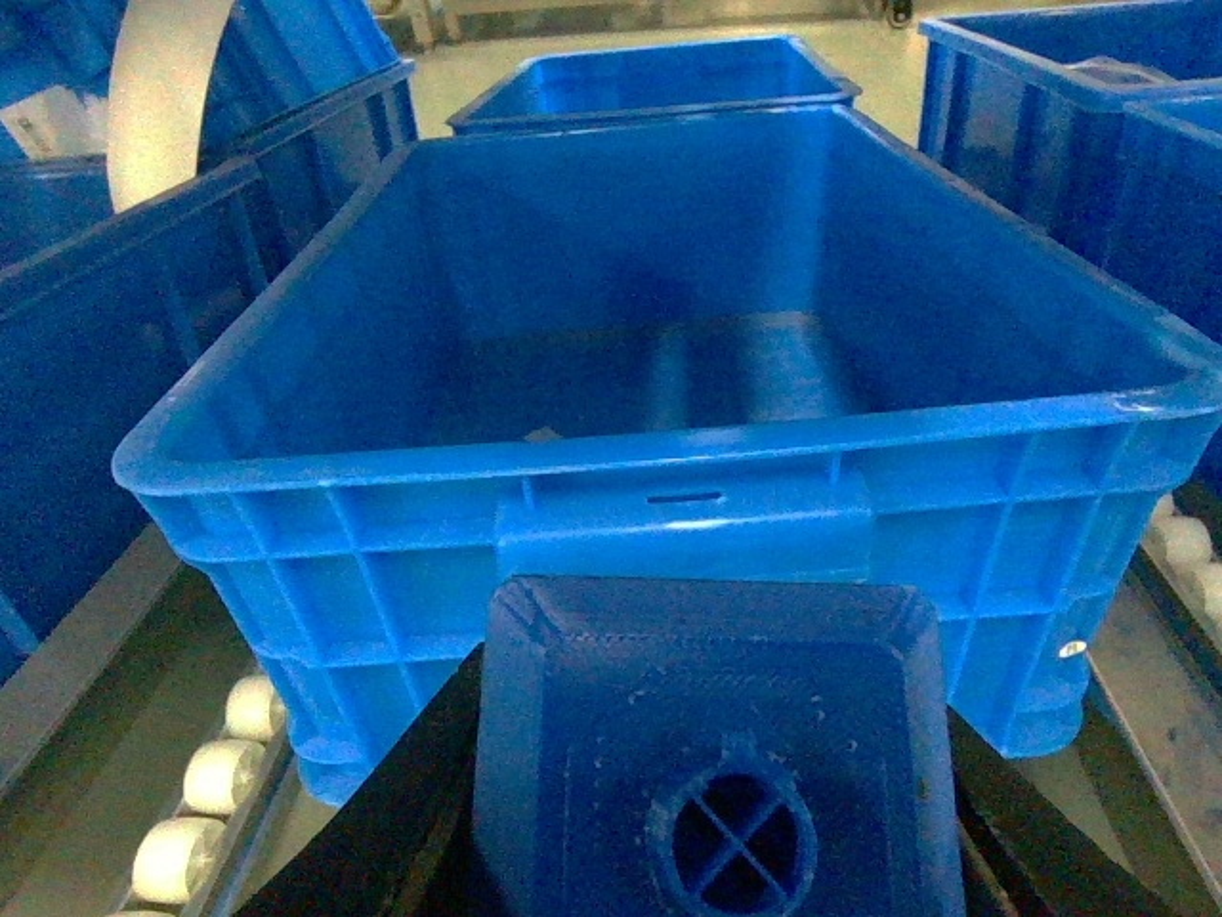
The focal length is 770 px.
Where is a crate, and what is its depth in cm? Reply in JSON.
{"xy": [701, 77], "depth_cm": 91.8}
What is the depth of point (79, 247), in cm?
39.7
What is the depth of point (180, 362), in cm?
48.6
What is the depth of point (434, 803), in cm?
6.6
